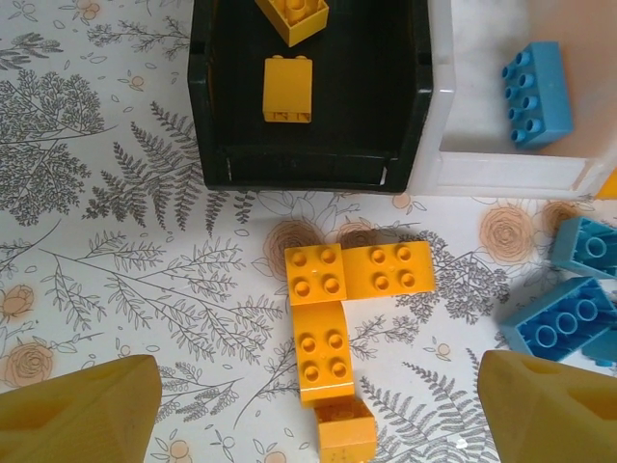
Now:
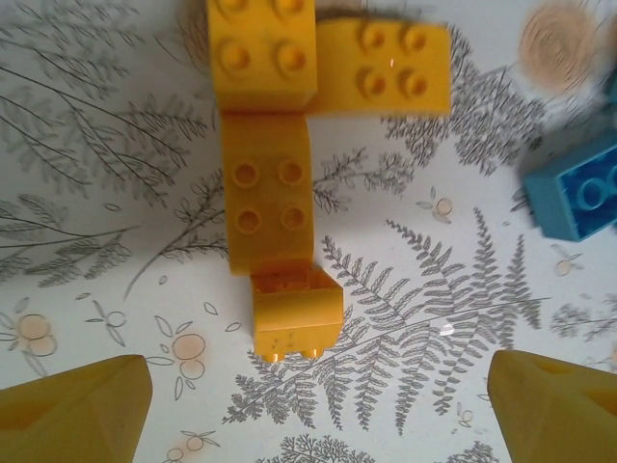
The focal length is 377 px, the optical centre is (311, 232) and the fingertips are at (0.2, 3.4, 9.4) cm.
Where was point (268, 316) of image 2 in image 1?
[327, 437]
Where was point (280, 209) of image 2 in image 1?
[331, 365]
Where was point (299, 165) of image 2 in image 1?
[340, 337]
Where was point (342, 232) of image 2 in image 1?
[374, 373]
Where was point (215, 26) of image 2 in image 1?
[290, 272]
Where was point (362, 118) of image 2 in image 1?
[379, 297]
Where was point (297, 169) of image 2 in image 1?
[339, 338]
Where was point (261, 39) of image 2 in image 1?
[315, 276]
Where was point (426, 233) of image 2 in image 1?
[433, 370]
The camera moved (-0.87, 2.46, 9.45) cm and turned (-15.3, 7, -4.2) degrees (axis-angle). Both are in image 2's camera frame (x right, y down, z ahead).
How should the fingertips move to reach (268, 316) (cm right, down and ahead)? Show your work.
Same point in image 1: (327, 437)
Lens distortion: small
Without the rotation = (327, 437) rotated by (15.3, -7, 4.2) degrees = (271, 320)
Disparity in y = 320 − 316 = 4 px, too small to triangulate
Depth ≈ 12.6 cm
Right of the camera = (x − centre x) × depth ÷ focal length = (268 − 311) × 12.6 ÷ 377 = -1.4 cm
Down from the camera = (y − centre y) × depth ÷ focal length = (316 − 232) × 12.6 ÷ 377 = 2.8 cm
From the fingertips = (right, down, depth) − fingertips = (-1.4, 2.8, 12.6) − (0.2, 3.4, 9.4) = (-1.6, -0.6, 3.2) cm
Would the fingertips close on that exact spot? no
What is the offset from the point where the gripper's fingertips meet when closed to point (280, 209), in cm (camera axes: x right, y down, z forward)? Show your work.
Same point in image 1: (331, 365)
Lens distortion: small
Without the rotation = (331, 365) rotated by (15.3, -7, 4.2) degrees = (279, 259)
Disparity in y = 259 − 209 = 50 px
Pixels from centre = 259 − 232 = 27 px
Depth = (focal length × move down − pixels from centre × move ahead) ÷ disparity = (377 × 2.46 − 27 × 9.45) ÷ 50 = (927.42 − 255.15) ÷ 50 = 672.27 ÷ 50 = 13.4 cm
Right of the camera = (x − centre x) × depth ÷ focal length = (280 − 311) × 13.4 ÷ 377 = -1.1 cm
Down from the camera = (y − centre y) × depth ÷ focal length = (209 − 232) × 13.4 ÷ 377 = -0.8 cm
From the fingertips = (right, down, depth) − fingertips = (-1.1, -0.8, 13.4) − (0.2, 3.4, 9.4) = (-1.3, -4.2, 4.0) cm
Would the fingertips close on that exact spot? no
